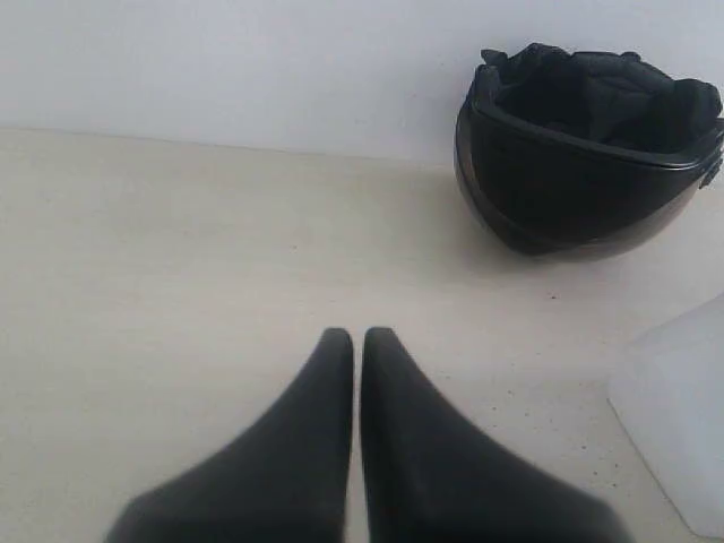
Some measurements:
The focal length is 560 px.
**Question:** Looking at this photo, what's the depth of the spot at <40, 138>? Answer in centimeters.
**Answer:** 62.2 cm.

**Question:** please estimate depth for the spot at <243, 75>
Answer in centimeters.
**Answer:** 62.4 cm.

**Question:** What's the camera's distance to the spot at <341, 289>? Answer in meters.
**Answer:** 0.454 m.

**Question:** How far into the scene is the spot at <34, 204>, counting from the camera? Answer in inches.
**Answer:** 19.8 in.

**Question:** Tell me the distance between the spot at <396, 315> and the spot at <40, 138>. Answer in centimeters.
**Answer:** 46.0 cm.

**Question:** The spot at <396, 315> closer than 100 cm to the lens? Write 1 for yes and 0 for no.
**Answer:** 1

